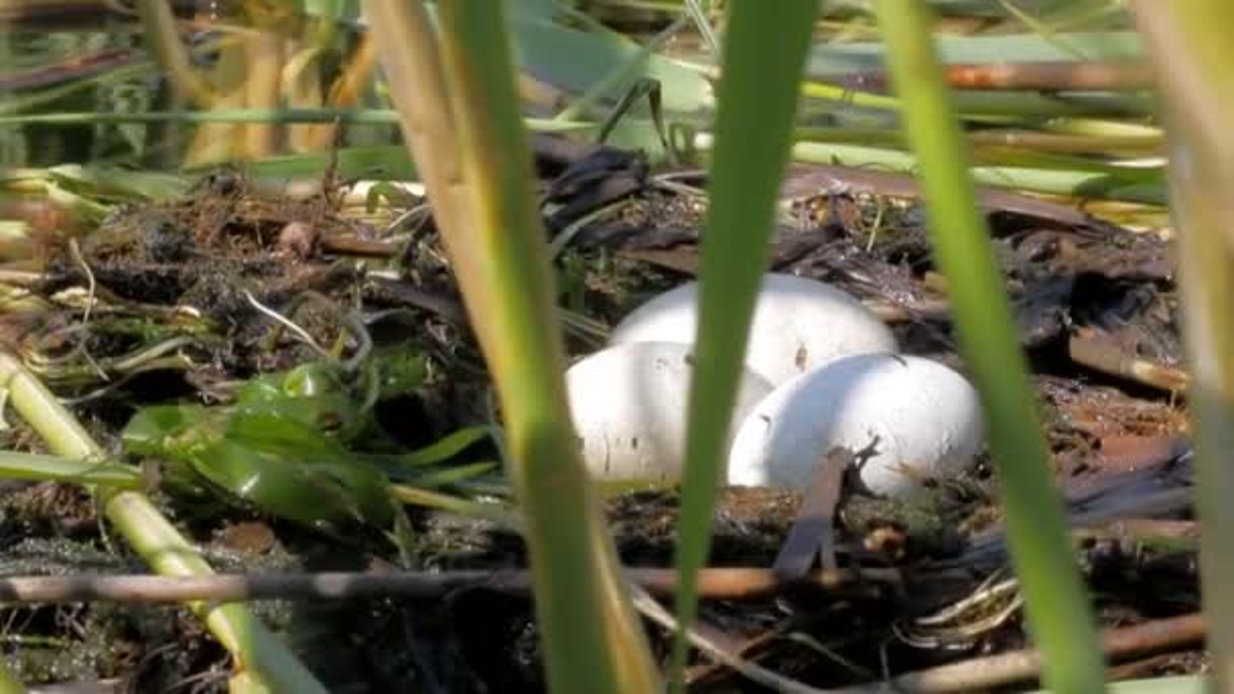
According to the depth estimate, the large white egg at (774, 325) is 63 centimeters from the camera.
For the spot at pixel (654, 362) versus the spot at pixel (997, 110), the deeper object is the spot at pixel (997, 110).
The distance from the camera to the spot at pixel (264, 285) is 68 centimeters.
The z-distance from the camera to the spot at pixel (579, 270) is 68 centimeters.
